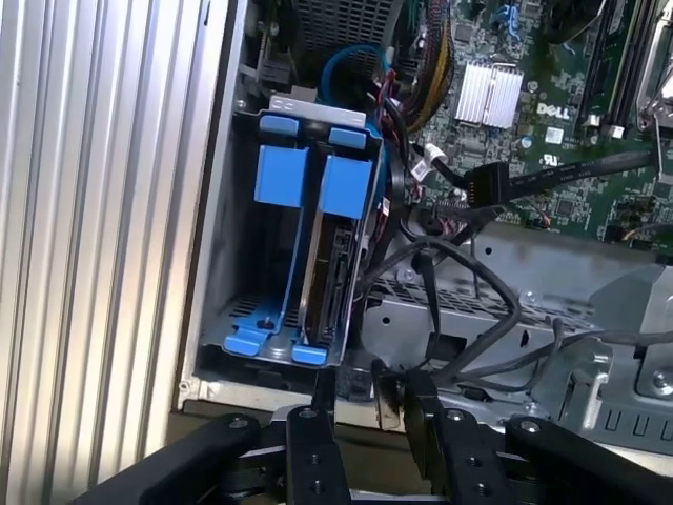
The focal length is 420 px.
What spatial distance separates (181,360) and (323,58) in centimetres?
19.7

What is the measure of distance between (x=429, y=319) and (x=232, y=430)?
0.580 ft

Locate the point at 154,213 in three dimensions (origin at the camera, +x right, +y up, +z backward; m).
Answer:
(-0.152, 0.036, -0.343)

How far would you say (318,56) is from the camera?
0.854 feet

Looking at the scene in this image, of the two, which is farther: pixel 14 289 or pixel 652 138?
pixel 14 289

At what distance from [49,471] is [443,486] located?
42.0 centimetres

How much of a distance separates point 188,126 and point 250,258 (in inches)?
5.13

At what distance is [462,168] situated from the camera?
324mm

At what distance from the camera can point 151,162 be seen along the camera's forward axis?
0.339 meters

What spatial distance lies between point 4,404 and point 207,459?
383 mm

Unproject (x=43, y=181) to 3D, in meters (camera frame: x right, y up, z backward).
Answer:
(-0.241, 0.062, -0.337)

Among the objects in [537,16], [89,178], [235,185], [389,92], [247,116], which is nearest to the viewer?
[247,116]

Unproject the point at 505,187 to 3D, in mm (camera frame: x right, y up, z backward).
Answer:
(54, 22, -133)

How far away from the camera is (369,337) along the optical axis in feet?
0.850

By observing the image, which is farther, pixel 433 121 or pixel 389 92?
pixel 433 121

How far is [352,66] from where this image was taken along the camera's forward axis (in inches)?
9.86

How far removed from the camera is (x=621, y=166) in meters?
0.172

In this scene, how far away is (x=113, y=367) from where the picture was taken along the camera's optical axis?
20.7 cm

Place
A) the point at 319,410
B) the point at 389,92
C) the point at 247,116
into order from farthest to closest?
the point at 389,92
the point at 247,116
the point at 319,410

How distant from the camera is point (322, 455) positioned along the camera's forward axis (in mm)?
92

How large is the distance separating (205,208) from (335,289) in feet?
0.233

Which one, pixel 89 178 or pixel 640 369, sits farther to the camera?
pixel 89 178

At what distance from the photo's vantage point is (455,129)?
0.316 m
